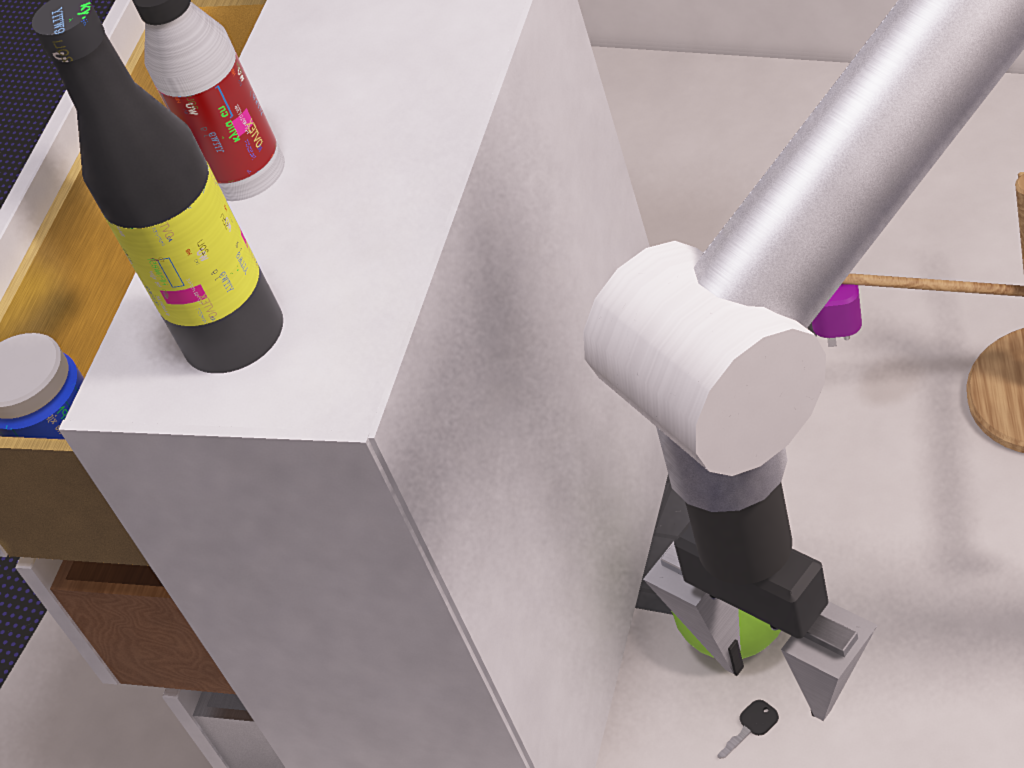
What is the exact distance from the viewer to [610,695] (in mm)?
1437

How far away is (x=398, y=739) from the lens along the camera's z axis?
1297mm

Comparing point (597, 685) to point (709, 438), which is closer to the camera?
point (709, 438)

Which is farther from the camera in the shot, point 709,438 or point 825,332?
point 825,332

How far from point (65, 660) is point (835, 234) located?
3.257 ft

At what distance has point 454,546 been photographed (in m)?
1.147

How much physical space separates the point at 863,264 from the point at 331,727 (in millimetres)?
626

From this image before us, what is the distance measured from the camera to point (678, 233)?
5.681 ft

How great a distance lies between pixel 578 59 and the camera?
133.0 centimetres

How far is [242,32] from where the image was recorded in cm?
140.3

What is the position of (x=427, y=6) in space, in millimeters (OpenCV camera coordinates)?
(-54, -240, 1267)

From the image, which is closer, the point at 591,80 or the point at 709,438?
the point at 709,438

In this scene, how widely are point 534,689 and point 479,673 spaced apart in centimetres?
9.2

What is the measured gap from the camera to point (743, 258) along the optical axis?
2.555 ft

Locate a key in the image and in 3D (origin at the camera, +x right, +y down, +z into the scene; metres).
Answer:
(752, 724), at (0.168, 0.238, 1.395)

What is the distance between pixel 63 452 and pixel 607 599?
445 millimetres

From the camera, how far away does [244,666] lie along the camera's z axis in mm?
1270

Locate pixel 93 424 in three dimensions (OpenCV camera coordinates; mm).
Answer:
(-230, 22, 1097)
